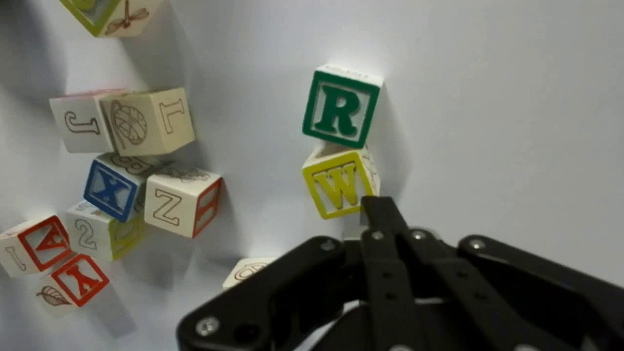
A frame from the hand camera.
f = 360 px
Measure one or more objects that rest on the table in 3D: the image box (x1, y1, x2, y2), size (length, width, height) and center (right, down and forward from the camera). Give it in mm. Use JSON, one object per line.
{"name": "wooden alphabet block", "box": [102, 88, 195, 156], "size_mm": [32, 31, 32], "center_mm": [-89, -32, 204]}
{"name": "wooden alphabet block", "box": [145, 163, 222, 237], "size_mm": [33, 30, 34], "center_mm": [-74, 12, 216]}

